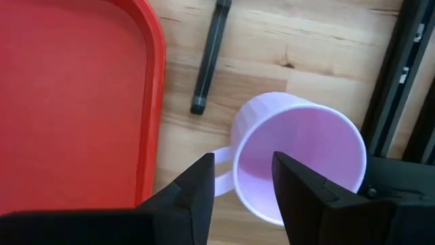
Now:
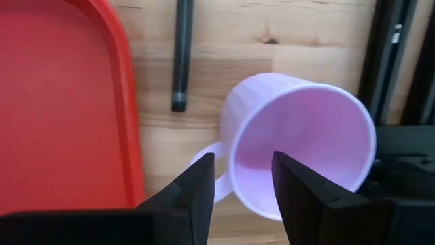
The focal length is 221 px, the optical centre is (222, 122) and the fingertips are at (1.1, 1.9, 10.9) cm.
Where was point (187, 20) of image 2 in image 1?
[218, 37]
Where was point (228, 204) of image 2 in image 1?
[232, 209]
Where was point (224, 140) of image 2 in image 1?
[232, 145]
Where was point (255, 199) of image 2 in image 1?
[258, 203]
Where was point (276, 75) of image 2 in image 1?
[288, 95]
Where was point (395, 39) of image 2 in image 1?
[402, 79]
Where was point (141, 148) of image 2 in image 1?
[157, 143]
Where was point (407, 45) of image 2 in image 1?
[413, 86]
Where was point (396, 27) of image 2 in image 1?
[404, 69]
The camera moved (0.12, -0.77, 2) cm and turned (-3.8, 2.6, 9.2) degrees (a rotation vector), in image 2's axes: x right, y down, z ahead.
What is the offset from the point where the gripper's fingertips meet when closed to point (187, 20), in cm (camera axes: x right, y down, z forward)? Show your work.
In image 1: (218, 37)
Lens distortion: small
With the camera's turn undone = (218, 37) rotated by (3.8, -2.6, -9.2) degrees = (193, 22)
Parallax in x = 193 - 187 = 6 px, too small to triangulate
Estimated depth ≈ 16.3 cm
Right of the camera = (x - centre x) · depth / focal length = (187 - 222) · 16.3 / 221 = -2.6 cm
Down from the camera = (y - centre y) · depth / focal length = (20 - 122) · 16.3 / 221 = -7.5 cm
Offset = (right, down, depth) - fingertips = (-2.6, -7.5, 16.3) - (1.1, 1.9, 10.9) = (-3.7, -9.4, 5.4) cm
Between the fingers? no
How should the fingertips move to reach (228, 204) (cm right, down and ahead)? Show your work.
In image 1: (232, 209)
Lens distortion: small
With the camera's turn undone = (232, 209) rotated by (3.8, -2.6, -9.2) degrees = (234, 191)
Parallax in y = 191 - 204 = -13 px
Pixels from centre = 191 - 122 = 69 px
Depth = (focal length · move down - pixels from centre · move ahead) / parallax = (221 · (-0.77) - 69 · 2) / (-13) = (-170.17 - 138) / (-13) = -308.17 / (-13) = 23.7 cm
Right of the camera = (x - centre x) · depth / focal length = (228 - 222) · 23.7 / 221 = 0.6 cm
Down from the camera = (y - centre y) · depth / focal length = (204 - 122) · 23.7 / 221 = 8.8 cm
Offset = (right, down, depth) - fingertips = (0.6, 8.8, 23.7) - (1.1, 1.9, 10.9) = (-0.5, 6.9, 12.8) cm
Between the fingers? no
